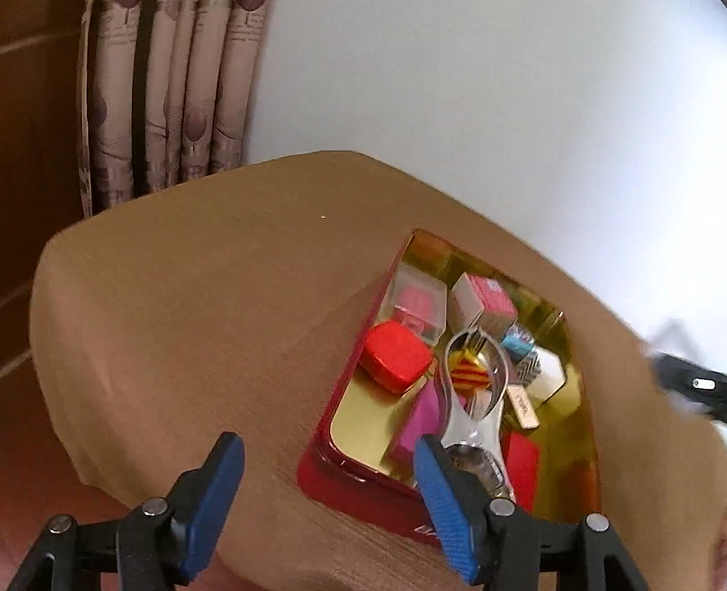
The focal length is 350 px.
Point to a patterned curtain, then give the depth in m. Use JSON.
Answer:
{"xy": [176, 69], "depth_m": 0.517}

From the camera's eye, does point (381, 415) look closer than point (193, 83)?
Yes

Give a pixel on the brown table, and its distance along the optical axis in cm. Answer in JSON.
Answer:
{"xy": [199, 305], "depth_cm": 24.2}

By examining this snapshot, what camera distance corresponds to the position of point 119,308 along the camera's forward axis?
0.214 metres

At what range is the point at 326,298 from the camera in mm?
289

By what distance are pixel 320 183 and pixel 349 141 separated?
252mm

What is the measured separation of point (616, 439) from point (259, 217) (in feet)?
1.526

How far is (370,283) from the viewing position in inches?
12.78

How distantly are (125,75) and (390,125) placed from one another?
52.3 cm

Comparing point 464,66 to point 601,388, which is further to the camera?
point 464,66

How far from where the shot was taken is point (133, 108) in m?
0.503

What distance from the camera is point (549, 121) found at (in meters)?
0.466

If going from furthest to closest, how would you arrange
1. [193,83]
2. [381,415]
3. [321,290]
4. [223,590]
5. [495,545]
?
[193,83] → [223,590] → [321,290] → [381,415] → [495,545]

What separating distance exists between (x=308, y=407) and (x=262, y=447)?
4.1 centimetres

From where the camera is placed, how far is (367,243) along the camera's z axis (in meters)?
0.381

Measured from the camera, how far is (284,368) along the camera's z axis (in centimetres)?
22.3

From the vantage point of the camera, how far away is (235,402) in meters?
0.192

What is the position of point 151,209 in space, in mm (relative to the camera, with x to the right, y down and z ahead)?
(-233, -104, 324)

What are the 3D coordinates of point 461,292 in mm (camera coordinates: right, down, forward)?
(88, -4, 301)
